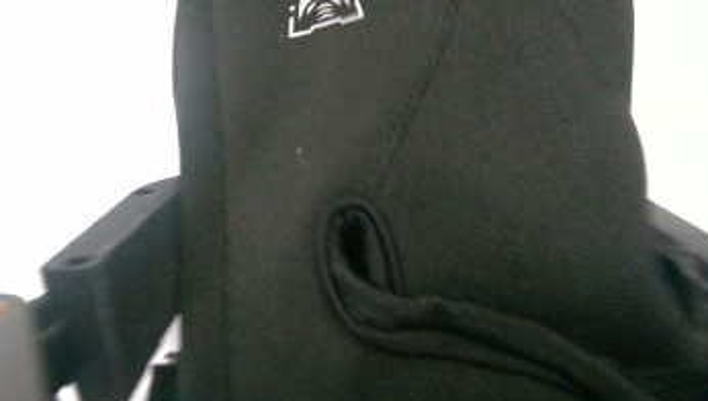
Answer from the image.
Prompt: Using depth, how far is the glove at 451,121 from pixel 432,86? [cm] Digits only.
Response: 0.7

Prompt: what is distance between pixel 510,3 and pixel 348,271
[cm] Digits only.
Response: 5.3

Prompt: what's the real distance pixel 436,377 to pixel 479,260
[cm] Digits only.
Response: 1.9

